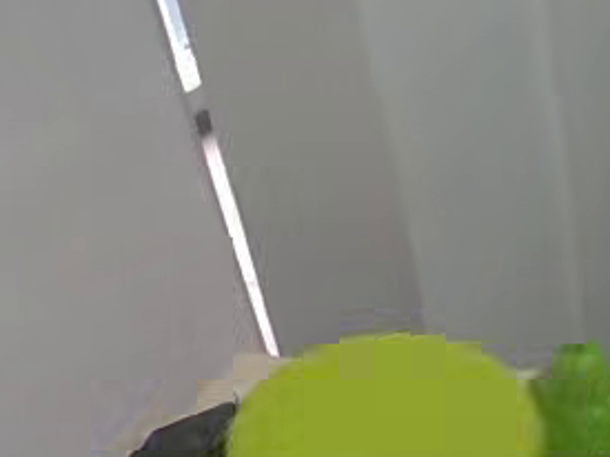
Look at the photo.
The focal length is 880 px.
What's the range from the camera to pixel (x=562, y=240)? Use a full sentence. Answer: The range from the camera to pixel (x=562, y=240) is 0.807 metres.
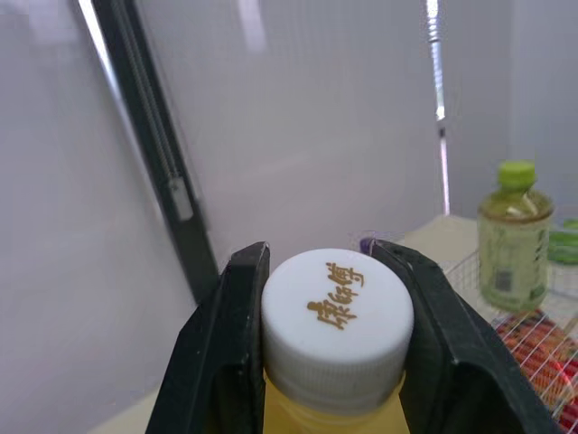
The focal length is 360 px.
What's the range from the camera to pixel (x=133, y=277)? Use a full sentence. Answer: The range from the camera to pixel (x=133, y=277) is 0.599 metres.
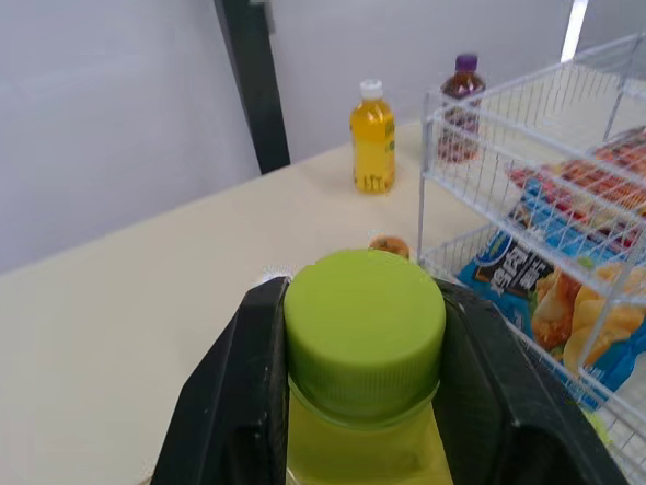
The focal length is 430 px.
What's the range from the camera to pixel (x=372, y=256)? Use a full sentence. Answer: The range from the camera to pixel (x=372, y=256) is 0.088 metres.
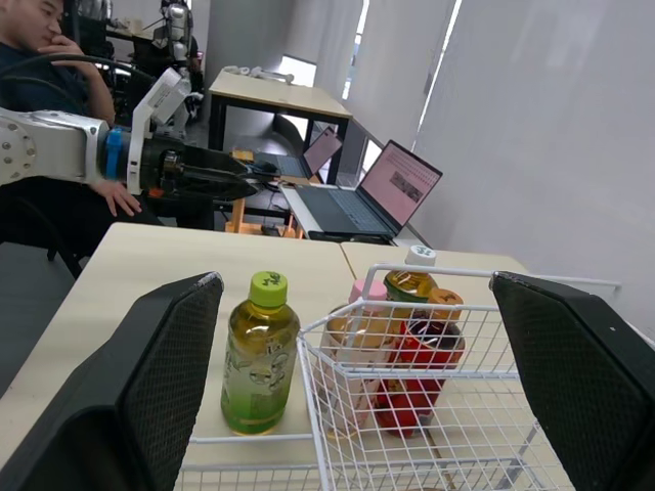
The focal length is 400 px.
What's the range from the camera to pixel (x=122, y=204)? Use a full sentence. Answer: The range from the camera to pixel (x=122, y=204) is 1.045 metres.
